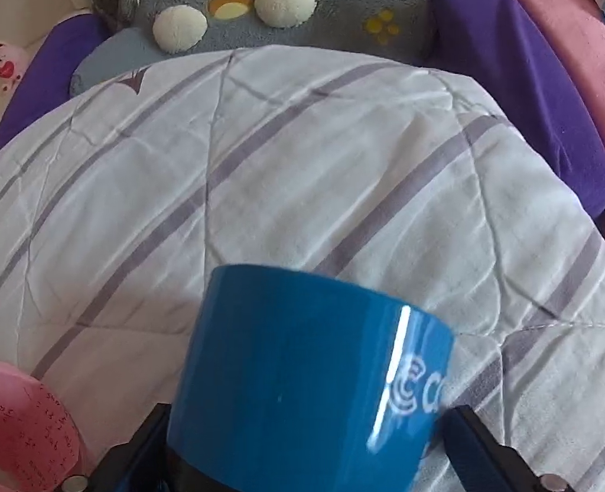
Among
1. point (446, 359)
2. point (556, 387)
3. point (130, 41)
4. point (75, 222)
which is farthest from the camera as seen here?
point (130, 41)

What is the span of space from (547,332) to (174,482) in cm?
12.4

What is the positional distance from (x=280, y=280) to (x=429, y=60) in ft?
1.79

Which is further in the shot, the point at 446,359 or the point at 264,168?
the point at 264,168

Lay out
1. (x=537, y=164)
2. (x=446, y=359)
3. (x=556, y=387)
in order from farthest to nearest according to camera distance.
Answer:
(x=537, y=164) → (x=556, y=387) → (x=446, y=359)

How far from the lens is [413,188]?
13.0cm

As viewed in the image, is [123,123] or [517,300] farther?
[123,123]

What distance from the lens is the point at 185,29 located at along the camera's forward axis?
1.679ft

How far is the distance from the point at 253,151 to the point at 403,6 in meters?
0.46

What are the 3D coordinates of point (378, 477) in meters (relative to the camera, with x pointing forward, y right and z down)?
(0.057, 0.014, 0.043)

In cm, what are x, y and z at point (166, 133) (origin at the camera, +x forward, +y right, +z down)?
(16.3, -6.5, -5.7)

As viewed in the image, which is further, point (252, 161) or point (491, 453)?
point (252, 161)

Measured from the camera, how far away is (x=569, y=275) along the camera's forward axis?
111mm

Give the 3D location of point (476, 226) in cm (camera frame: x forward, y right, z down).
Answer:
(12.2, 6.3, -0.9)

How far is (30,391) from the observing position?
117 mm

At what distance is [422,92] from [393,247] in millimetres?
78

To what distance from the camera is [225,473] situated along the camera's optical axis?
0.182 feet

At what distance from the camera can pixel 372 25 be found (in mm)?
476

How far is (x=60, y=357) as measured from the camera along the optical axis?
0.13m

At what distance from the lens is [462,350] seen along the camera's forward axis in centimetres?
10.8

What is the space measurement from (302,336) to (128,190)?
129 millimetres

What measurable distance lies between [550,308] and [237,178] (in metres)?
0.13

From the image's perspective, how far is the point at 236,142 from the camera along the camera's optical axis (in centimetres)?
15.2
